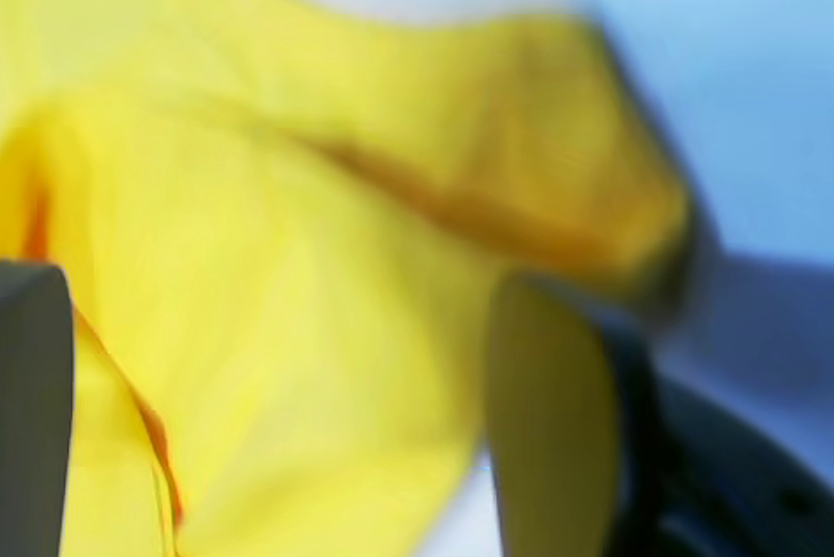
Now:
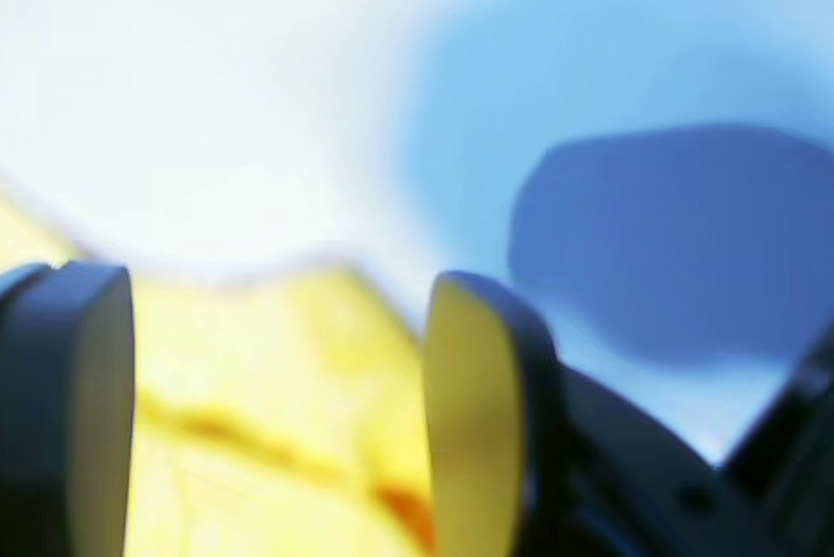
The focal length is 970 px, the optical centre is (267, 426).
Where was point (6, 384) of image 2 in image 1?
on the gripper
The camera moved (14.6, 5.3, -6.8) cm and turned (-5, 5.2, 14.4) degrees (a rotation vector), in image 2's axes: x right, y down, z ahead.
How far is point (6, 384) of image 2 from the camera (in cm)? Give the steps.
In image 1: it moves with the camera, so can't triangulate
Depth by eye ~ 8.9 cm
